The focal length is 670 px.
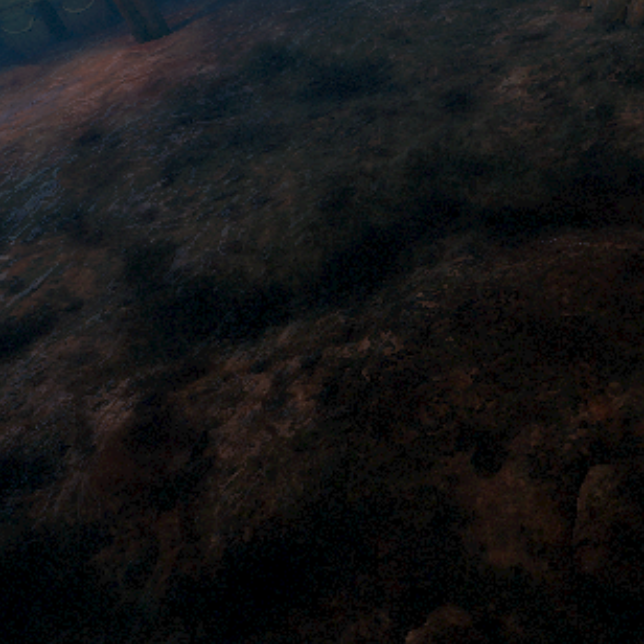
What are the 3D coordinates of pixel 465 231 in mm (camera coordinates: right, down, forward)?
(880, -551, 3928)

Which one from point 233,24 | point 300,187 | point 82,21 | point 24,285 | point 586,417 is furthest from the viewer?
point 82,21

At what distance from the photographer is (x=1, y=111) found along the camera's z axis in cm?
1066

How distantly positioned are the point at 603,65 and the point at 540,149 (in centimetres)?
102

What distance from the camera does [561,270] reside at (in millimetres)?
3146

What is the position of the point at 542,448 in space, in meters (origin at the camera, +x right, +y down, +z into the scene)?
(0.84, 0.47, 2.43)

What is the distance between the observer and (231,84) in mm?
8109

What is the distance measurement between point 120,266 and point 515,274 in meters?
3.17

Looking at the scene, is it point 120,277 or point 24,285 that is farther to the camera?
point 24,285

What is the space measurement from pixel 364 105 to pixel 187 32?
19.9 ft

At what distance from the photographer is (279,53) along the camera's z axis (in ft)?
27.5

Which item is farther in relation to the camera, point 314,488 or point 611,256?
point 611,256

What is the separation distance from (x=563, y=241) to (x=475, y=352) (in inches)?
38.5

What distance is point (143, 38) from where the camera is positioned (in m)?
11.2

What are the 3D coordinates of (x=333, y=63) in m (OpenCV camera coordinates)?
(0.17, -2.80, 7.22)

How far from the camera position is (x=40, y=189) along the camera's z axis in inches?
282

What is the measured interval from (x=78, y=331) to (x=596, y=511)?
3619 millimetres

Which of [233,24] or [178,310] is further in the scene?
[233,24]

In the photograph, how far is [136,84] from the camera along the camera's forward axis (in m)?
9.37

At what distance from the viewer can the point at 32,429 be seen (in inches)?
156

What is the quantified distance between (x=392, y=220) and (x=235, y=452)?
1.91 m

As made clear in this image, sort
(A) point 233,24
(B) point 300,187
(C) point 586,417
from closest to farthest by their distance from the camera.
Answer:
(C) point 586,417, (B) point 300,187, (A) point 233,24

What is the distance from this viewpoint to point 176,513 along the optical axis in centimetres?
299
